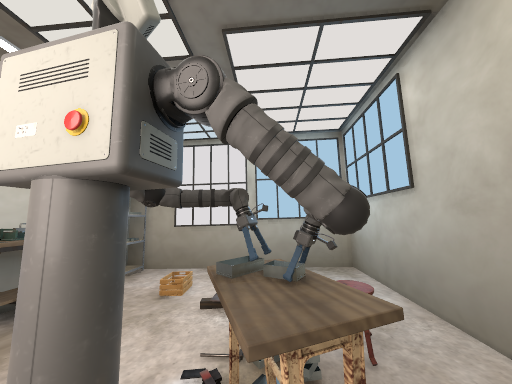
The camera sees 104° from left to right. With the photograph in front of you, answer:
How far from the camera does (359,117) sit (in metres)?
3.254

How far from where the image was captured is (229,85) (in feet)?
1.198

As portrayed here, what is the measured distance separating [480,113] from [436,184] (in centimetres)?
63.8

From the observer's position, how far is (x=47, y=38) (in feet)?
6.212

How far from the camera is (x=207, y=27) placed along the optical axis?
1.834 m

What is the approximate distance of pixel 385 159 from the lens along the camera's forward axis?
2.598 meters

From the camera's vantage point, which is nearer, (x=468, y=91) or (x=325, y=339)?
(x=325, y=339)

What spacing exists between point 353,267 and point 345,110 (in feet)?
9.261

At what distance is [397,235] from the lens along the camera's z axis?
243.5 cm

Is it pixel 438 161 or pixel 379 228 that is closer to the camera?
pixel 438 161

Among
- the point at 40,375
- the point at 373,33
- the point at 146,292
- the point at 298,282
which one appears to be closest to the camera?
the point at 40,375

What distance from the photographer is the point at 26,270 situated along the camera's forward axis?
31.8 cm

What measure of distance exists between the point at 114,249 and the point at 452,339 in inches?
92.25

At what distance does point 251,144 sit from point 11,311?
3601 millimetres

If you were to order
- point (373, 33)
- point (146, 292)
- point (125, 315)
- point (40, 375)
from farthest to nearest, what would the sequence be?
point (146, 292) → point (125, 315) → point (373, 33) → point (40, 375)

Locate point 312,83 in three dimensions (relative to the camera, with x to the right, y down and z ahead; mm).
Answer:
(742, -1424, 2632)

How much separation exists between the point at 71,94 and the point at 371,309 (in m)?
0.760

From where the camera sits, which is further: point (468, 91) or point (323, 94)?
point (323, 94)

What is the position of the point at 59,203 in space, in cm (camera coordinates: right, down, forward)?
(-32.4, 1.9, 33.1)

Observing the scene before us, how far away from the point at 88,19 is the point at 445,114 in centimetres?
317.8

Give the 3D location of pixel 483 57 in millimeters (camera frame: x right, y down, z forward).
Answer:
(1595, -943, 1406)

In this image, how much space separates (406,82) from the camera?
218.4cm

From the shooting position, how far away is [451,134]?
1672 mm
